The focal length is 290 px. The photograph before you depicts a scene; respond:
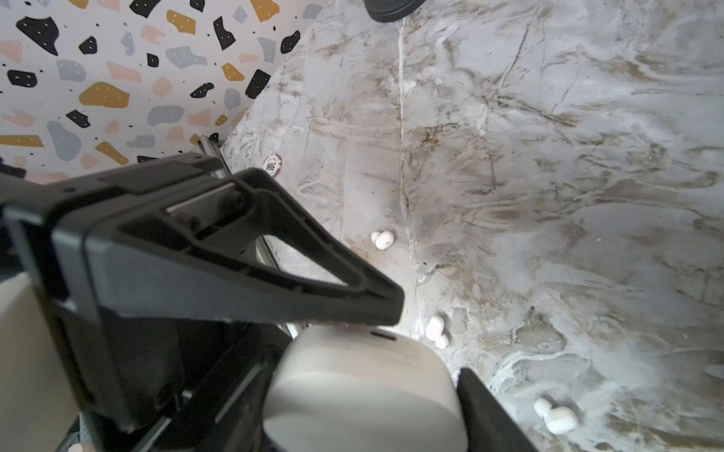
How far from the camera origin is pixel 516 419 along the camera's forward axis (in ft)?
0.770

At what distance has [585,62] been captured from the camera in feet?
0.879

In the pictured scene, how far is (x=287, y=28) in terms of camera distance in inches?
21.55

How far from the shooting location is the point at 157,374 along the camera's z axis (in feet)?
0.337

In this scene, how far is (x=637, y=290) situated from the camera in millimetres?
216

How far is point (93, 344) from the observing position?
8.5 centimetres

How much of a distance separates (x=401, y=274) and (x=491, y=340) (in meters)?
0.102

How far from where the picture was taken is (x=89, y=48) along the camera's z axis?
1.399ft

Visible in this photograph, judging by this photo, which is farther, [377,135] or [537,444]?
[377,135]

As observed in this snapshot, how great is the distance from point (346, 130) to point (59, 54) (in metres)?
0.428

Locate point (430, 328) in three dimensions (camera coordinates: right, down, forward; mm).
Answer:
(65, 90, 276)

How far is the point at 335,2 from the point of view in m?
0.477

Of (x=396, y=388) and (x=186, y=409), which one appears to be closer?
(x=396, y=388)

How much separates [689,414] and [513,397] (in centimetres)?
10.4

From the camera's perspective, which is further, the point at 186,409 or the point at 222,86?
the point at 222,86

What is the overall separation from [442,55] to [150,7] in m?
0.442

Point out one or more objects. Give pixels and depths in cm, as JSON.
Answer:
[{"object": "marble table", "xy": [585, 144], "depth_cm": 25.3}, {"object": "white pebble-like charging case", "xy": [362, 393], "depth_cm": 7.6}]

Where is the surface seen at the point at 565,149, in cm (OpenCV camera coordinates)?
(18.6, -6.6, 26.0)
